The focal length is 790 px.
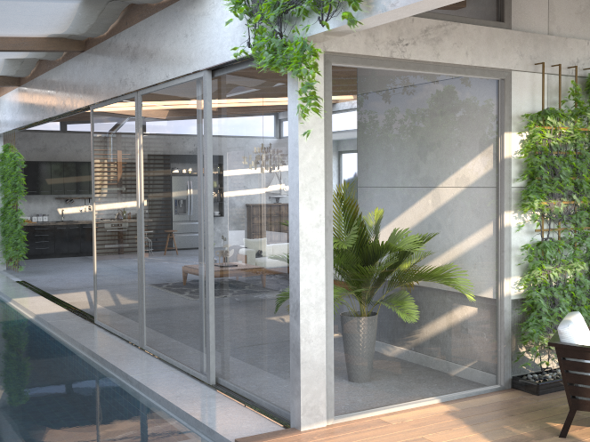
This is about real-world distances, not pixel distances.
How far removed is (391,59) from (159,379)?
354 centimetres

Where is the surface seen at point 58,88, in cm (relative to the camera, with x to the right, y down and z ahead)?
(-334, -188, 1137)

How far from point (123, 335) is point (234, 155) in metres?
3.43

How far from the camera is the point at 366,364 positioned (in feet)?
19.2

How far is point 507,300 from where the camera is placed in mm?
6465

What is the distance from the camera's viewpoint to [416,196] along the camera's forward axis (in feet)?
19.7

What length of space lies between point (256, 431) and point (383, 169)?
6.91 ft

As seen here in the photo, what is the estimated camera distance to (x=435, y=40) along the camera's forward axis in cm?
597

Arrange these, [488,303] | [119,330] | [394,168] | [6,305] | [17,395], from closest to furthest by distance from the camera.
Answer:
[394,168] → [488,303] → [17,395] → [119,330] → [6,305]

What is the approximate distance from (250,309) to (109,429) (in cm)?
138

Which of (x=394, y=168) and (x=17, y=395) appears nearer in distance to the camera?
(x=394, y=168)

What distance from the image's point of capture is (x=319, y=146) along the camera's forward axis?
5.51 meters

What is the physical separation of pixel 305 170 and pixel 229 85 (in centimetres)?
152

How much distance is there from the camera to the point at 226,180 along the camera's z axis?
22.0 feet

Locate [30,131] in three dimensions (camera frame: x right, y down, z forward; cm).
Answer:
(-630, -215, 1927)

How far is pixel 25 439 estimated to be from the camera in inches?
227

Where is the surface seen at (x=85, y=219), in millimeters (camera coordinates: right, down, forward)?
(-5182, -46, 19980)

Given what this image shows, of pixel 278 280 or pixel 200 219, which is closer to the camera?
pixel 278 280

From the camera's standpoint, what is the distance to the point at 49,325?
10.2 m

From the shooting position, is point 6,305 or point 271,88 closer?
point 271,88

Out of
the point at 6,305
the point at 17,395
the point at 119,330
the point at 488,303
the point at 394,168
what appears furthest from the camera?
the point at 6,305

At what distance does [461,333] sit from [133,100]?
4394 millimetres

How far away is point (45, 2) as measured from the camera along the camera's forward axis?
8.21 meters
